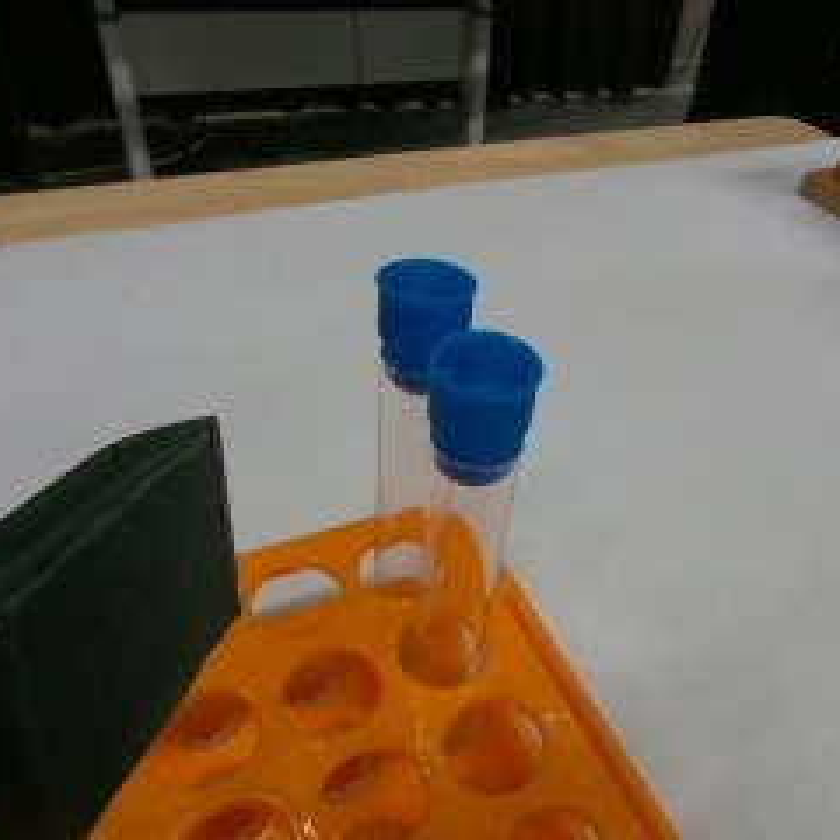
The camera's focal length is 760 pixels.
The blue cap near (x=484, y=362) has a width of 14 millimeters.
In the real world, the longest dimension of the blue cap near (x=484, y=362) is about 22 millimeters.
